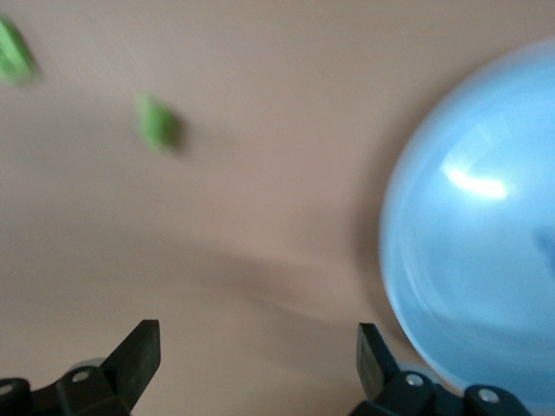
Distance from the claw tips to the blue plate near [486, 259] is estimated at 137 millimeters.
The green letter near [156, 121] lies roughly 135 millimeters from the fingertips.
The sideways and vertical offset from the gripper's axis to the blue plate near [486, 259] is 129 millimeters to the right and 32 millimeters up.
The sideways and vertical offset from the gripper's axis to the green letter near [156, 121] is 63 millimeters to the left and 112 millimeters up.
